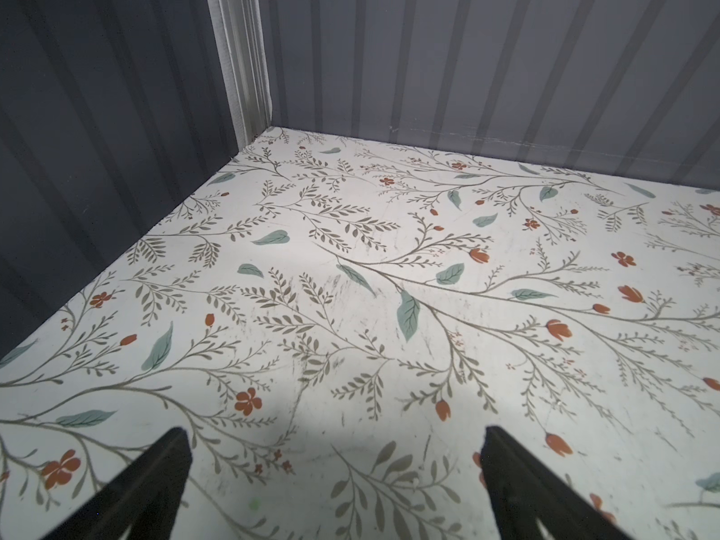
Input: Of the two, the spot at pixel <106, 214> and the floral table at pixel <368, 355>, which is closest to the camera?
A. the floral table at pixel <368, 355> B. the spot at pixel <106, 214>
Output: A
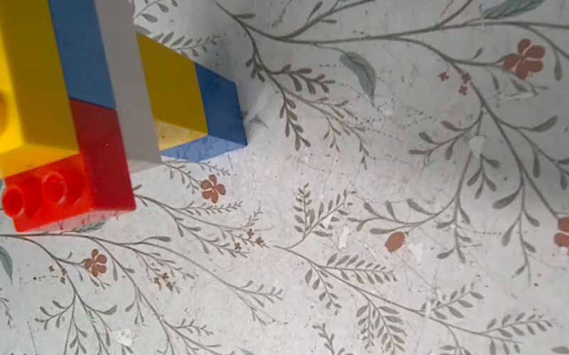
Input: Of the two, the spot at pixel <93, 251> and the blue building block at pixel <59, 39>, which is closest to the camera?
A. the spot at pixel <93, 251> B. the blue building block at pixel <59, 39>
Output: B
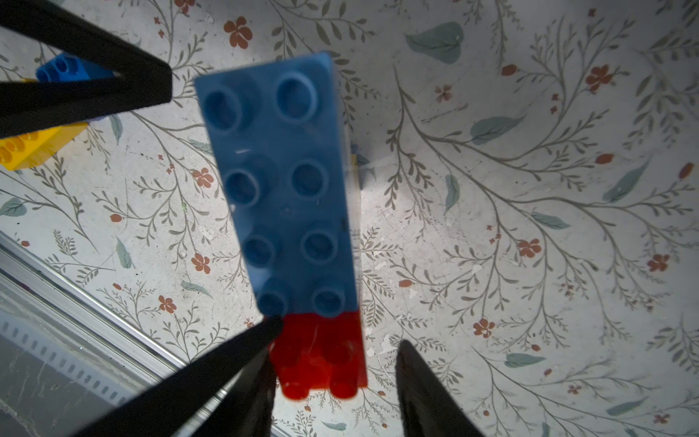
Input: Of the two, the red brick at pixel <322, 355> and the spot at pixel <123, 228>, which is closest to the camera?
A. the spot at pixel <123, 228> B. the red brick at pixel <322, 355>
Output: B
